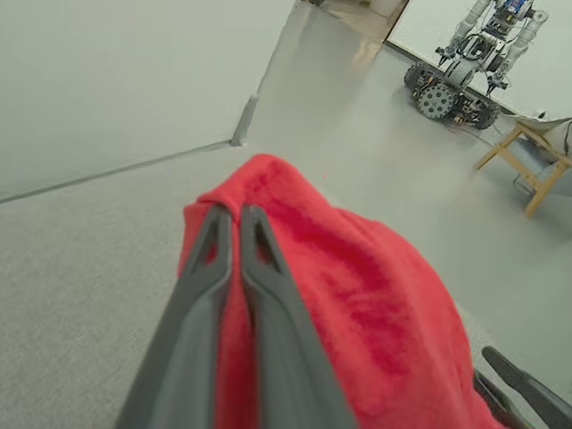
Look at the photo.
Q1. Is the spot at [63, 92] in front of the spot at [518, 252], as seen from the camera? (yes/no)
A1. Yes

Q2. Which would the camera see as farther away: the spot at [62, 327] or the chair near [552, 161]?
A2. The chair near [552, 161]

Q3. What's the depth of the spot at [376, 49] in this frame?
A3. 3.53 meters

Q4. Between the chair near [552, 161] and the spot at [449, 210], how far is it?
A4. 0.61 meters

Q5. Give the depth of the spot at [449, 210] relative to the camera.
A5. 1.76 meters

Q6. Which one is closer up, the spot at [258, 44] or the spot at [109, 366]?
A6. The spot at [109, 366]

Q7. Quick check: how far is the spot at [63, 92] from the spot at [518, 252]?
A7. 1.77 meters

